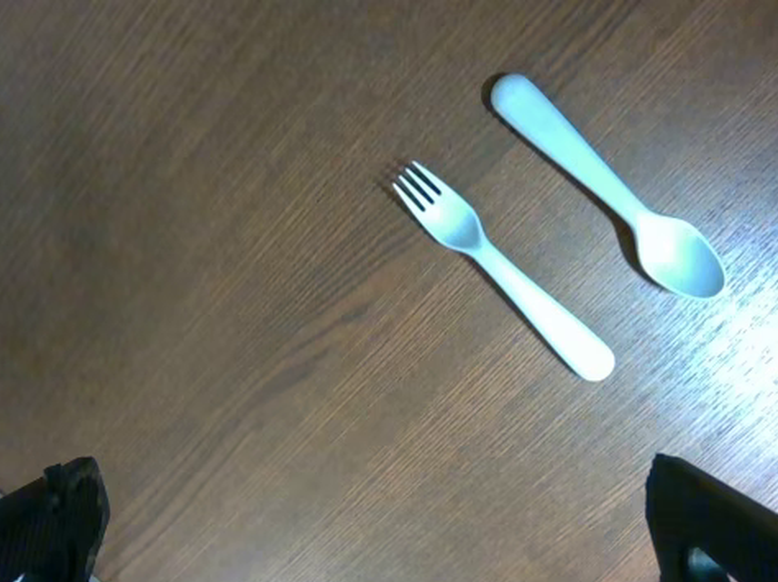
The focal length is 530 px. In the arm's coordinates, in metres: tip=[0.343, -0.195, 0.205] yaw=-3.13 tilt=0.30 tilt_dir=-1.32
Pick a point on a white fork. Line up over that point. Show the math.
White fork: at (445, 215)
Spot straight below the gripper: (392, 303)
Error right in the picture: about 0.029 m
Error up in the picture: about 0.050 m
Picture right, in the arm's axes = (cos(yaw), sin(yaw)) = (cos(-3.13), sin(-3.13)) = (-1.000, -0.012)
Picture up, in the arm's axes = (-sin(yaw), cos(yaw)) = (0.012, -1.000)
Move = error right * picture right + error up * picture up = 0.029 * (-1.000, -0.012) + 0.050 * (0.012, -1.000) = (-0.028, -0.050) m
Target = tip + move = (0.343, -0.195) + (-0.028, -0.050) = (0.315, -0.245) m
Length of the move = sqrt((-0.028)^2 + (-0.050)^2) = 0.057 m
Lined up already (within 0.02 m)? 0.057 >= 0.02, so no
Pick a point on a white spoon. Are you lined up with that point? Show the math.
White spoon: at (680, 259)
Spot straight below the gripper: (392, 303)
Error right in the picture: about 0.154 m
Error up in the picture: about 0.027 m
Picture right, in the arm's axes = (cos(yaw), sin(yaw)) = (cos(-3.13), sin(-3.13)) = (-1.000, -0.012)
Picture up, in the arm's axes = (-sin(yaw), cos(yaw)) = (0.012, -1.000)
Move = error right * picture right + error up * picture up = 0.154 * (-1.000, -0.012) + 0.027 * (0.012, -1.000) = (-0.154, -0.029) m
Target = tip + move = (0.343, -0.195) + (-0.154, -0.029) = (0.189, -0.224) m
Length of the move = sqrt((-0.154)^2 + (-0.029)^2) = 0.157 m
Lined up (within 0.02 m)? 0.157 >= 0.02, so no
